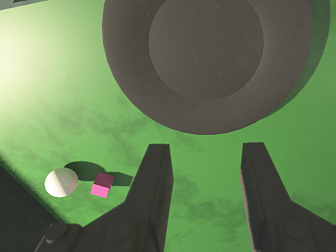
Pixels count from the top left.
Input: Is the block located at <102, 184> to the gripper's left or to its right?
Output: left
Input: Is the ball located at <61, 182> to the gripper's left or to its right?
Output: left
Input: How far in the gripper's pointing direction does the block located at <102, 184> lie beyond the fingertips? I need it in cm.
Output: 21.3 centimeters
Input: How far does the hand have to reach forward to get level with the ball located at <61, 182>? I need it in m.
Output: 0.199 meters
